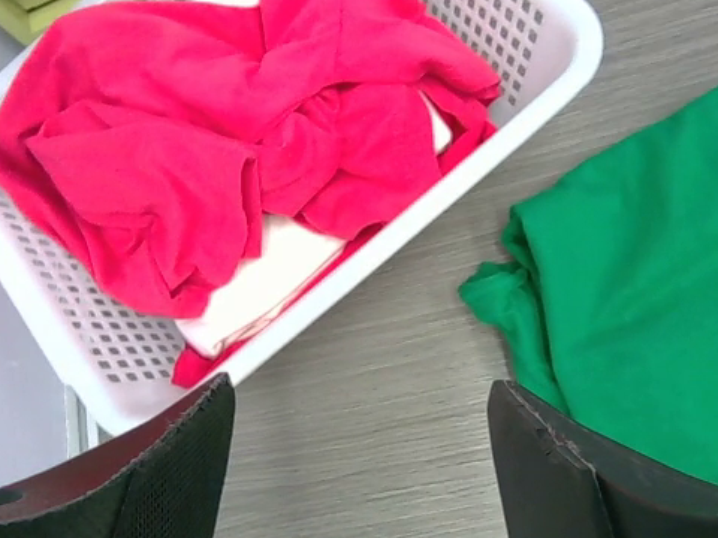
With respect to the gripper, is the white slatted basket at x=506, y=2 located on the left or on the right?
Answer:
right
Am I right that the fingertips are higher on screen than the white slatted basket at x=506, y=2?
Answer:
no
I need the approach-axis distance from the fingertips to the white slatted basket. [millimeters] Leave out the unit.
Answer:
280
